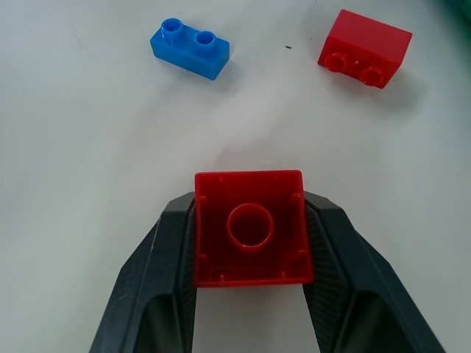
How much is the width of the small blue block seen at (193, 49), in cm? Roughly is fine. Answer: approx. 2cm
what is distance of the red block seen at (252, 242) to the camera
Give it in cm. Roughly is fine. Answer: approx. 9cm
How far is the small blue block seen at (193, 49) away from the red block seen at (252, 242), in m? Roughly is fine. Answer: approx. 0.09m
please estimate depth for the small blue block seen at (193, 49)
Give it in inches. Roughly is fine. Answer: approx. 5in
